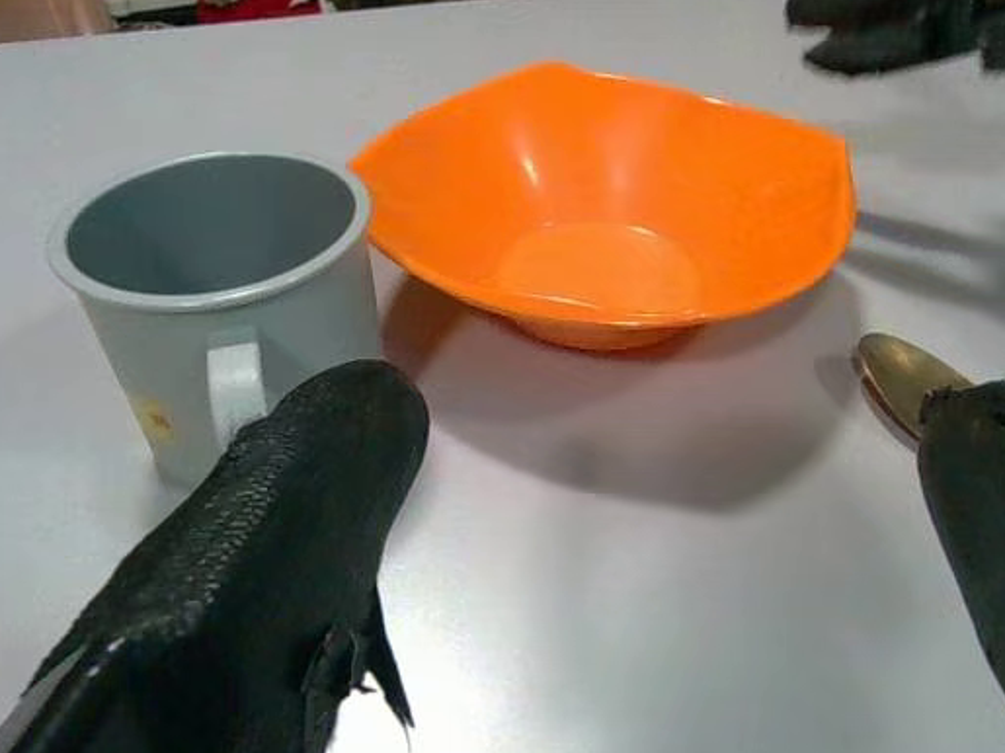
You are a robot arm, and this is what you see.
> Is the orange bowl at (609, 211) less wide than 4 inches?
no
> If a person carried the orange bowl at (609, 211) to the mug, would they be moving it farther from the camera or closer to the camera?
closer
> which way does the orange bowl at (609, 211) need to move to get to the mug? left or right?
left
